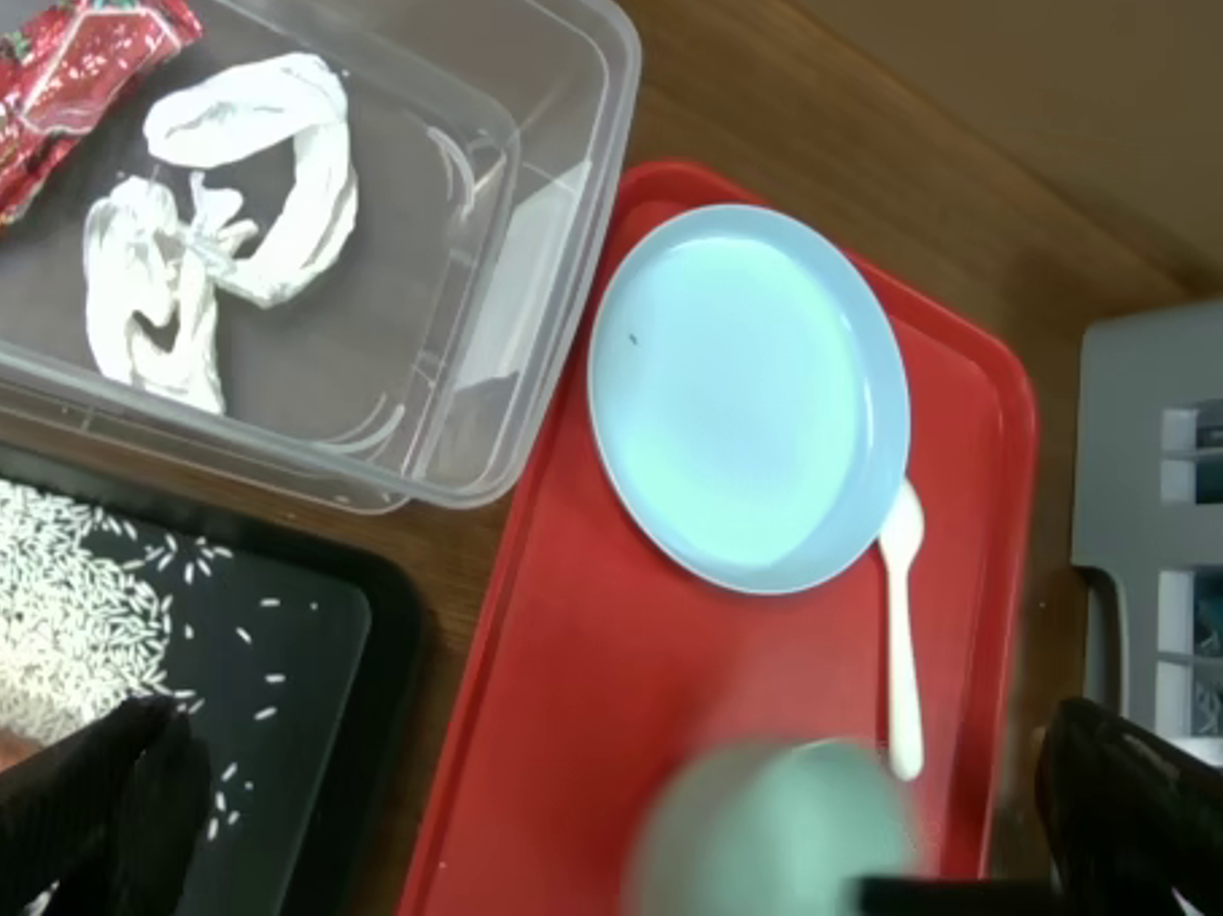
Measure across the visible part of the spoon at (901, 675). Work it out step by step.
Physical size ≈ 14.6 cm
Opposite edges: (901, 488), (901, 777)
Size in the image = 777 − 488 = 289 px
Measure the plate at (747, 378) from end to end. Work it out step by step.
Physical size ≈ 18.7 cm
Opposite edges: (750, 206), (750, 591)
Size in the image = 591 − 206 = 385 px
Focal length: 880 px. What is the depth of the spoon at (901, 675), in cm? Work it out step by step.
Distance = focal length × physical size ÷ size in the image = 880 × 14.6 ÷ 289 = 44.5 cm
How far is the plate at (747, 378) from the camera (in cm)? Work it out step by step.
Distance = focal length × physical size ÷ size in the image = 880 × 18.7 ÷ 385 = 42.7 cm
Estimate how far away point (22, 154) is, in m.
0.283
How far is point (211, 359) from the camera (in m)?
0.301
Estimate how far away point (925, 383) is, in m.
0.488
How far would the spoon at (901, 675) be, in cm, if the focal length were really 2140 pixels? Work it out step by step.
Distance = focal length × physical size ÷ size in the image = 2140 × 14.6 ÷ 289 = 108.1 cm
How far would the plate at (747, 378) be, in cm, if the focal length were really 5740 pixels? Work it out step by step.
Distance = focal length × physical size ÷ size in the image = 5740 × 18.7 ÷ 385 = 278.8 cm
